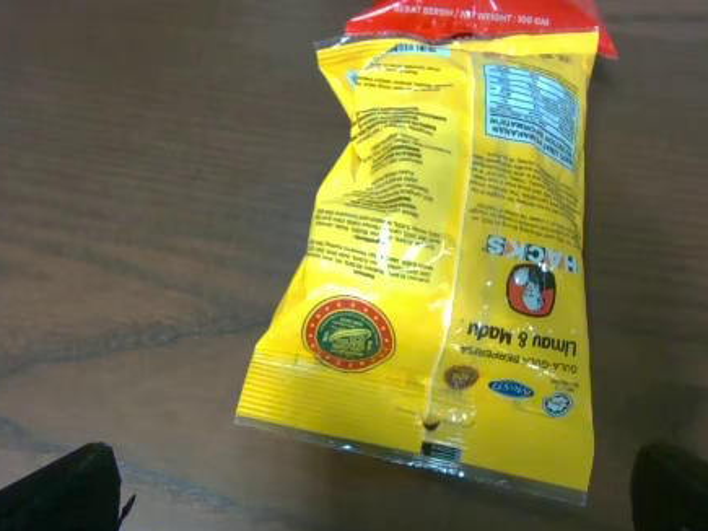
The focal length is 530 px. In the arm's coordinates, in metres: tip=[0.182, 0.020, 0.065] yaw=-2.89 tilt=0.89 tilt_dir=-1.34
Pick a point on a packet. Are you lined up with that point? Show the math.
Packet: at (422, 360)
Spot straight below the gripper: (361, 514)
Gap right in the image ≈ 0.018 m
Gap up in the image ≈ 0.042 m
Image right, in the arm's axes = (cos(yaw), sin(yaw)) = (cos(-2.89), sin(-2.89)) = (-0.969, -0.249)
Image up, in the arm's axes = (-sin(yaw), cos(yaw)) = (0.249, -0.969)
Move = gap right × image right + gap up × image up = 0.018 × (-0.969, -0.249) + 0.042 × (0.249, -0.969) = (-0.007, -0.045) m
New position = tip + move = (0.182, 0.020) + (-0.007, -0.045) = (0.175, -0.025) m
Distance to move = √((-0.007)² + (-0.045)²) = 0.046 m
Lined up (within 0.02 m)? 0.046 ≥ 0.02, so no
